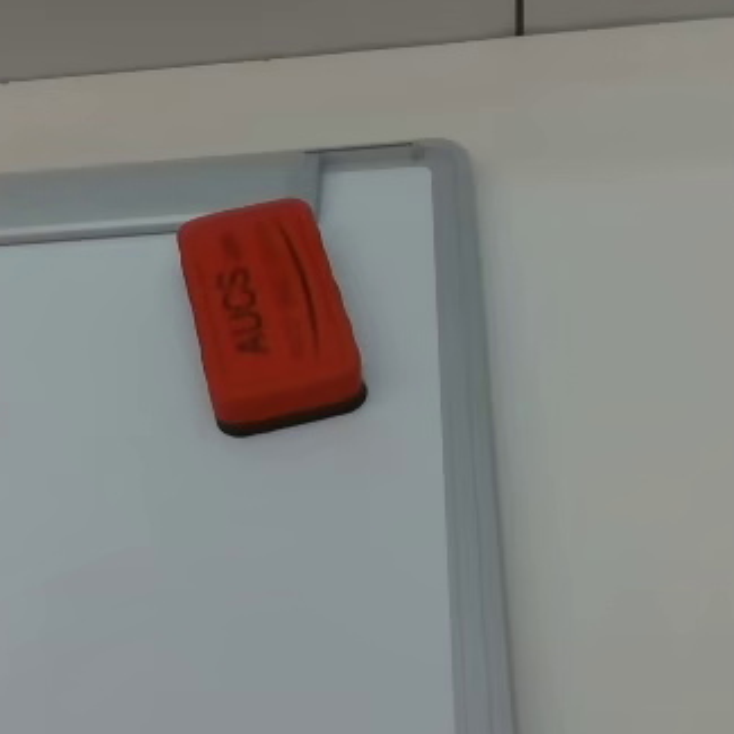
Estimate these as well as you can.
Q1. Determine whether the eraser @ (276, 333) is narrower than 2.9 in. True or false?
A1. True.

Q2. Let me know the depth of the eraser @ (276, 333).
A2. 51.1 cm.

